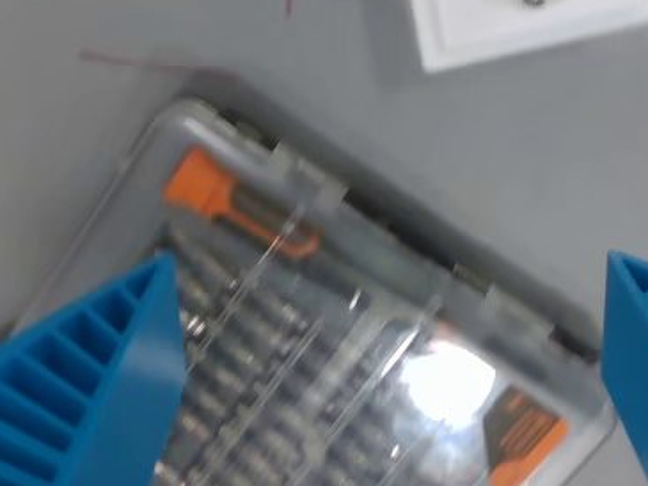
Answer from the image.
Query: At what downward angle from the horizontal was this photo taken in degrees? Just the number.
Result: 68
